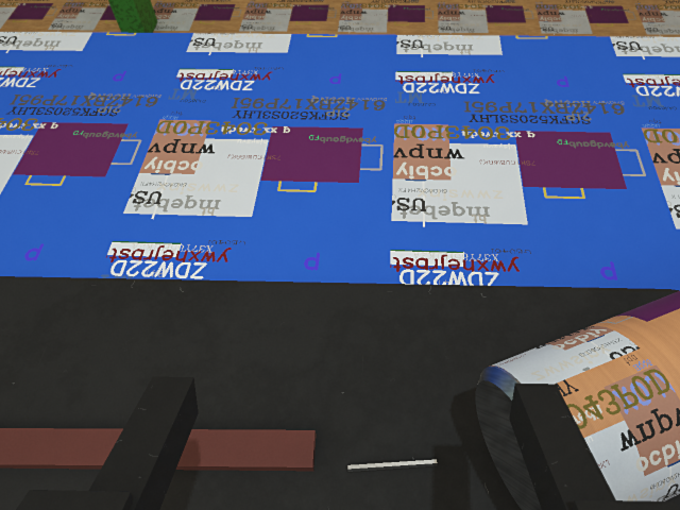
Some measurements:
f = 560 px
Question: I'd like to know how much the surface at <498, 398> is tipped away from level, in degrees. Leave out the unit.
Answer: 90

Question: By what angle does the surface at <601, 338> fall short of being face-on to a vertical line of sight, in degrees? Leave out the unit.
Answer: 39

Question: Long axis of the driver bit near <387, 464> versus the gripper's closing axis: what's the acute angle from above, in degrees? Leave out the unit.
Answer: 4

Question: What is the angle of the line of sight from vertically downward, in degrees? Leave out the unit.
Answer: 36

